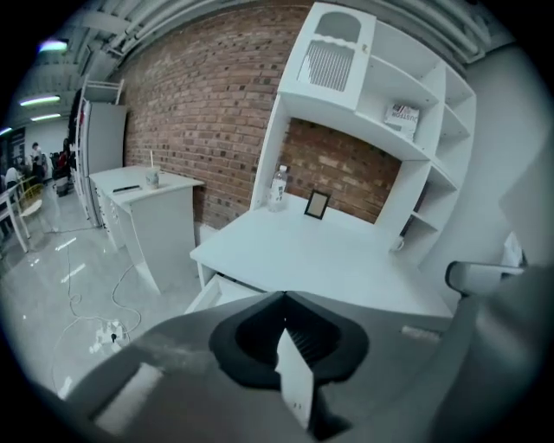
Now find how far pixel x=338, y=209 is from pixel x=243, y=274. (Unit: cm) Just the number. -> 74.4
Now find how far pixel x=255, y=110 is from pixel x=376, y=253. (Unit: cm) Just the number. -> 107.5
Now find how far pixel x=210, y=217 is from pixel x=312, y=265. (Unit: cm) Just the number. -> 98.2
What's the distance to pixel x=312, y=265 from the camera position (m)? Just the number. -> 0.368
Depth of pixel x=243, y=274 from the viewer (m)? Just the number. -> 0.275
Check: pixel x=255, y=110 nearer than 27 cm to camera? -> nope
